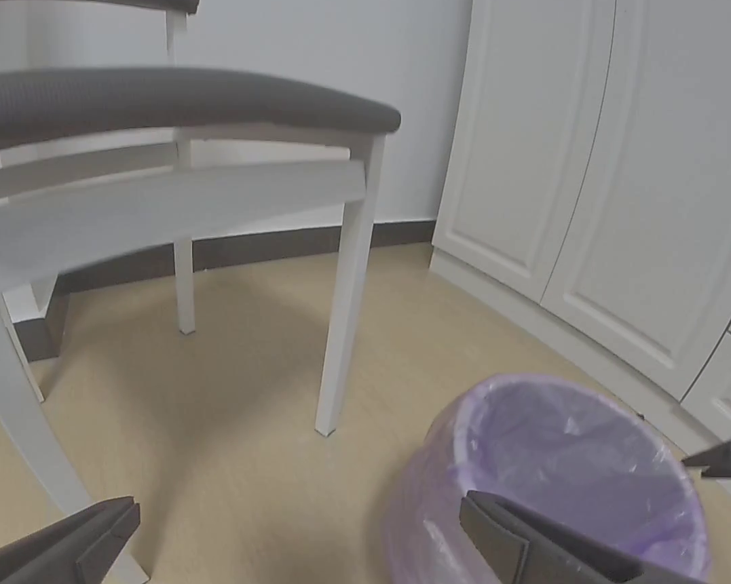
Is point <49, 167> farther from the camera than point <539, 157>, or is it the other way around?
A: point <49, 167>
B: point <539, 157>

B

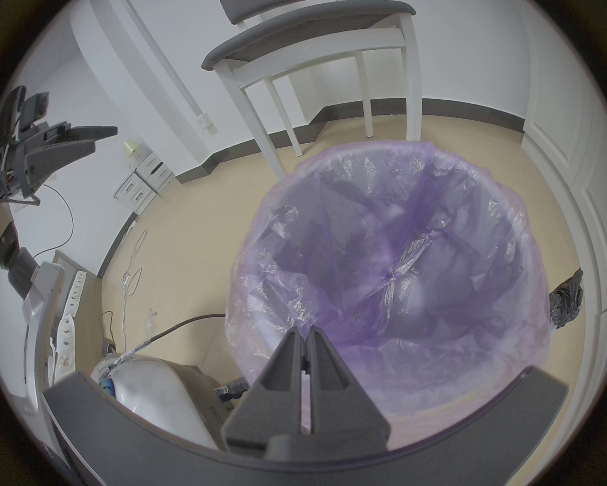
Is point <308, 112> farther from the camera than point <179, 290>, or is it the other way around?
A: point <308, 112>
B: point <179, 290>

A

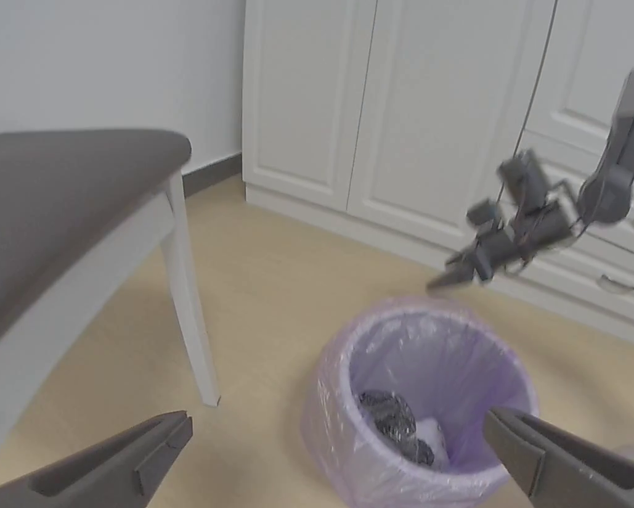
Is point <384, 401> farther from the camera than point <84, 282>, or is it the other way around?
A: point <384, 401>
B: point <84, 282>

A

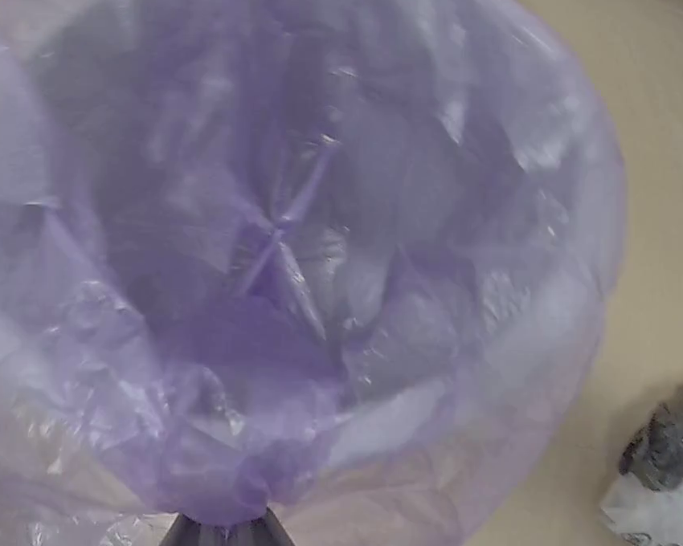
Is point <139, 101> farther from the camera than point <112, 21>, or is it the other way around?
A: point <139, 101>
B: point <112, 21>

A

